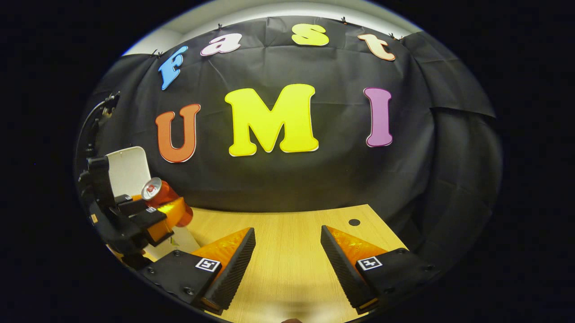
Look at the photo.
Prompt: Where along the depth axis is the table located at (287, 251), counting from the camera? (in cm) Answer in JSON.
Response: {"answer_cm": 45}

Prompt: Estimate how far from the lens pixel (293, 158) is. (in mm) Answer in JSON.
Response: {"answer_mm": 594}

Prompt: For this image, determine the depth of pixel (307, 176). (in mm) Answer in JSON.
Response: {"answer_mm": 626}

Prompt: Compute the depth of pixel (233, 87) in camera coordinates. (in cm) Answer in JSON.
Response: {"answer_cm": 50}

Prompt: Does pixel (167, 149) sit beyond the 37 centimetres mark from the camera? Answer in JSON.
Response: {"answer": true}

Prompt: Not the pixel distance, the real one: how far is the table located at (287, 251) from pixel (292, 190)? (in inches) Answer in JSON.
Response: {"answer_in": 12}

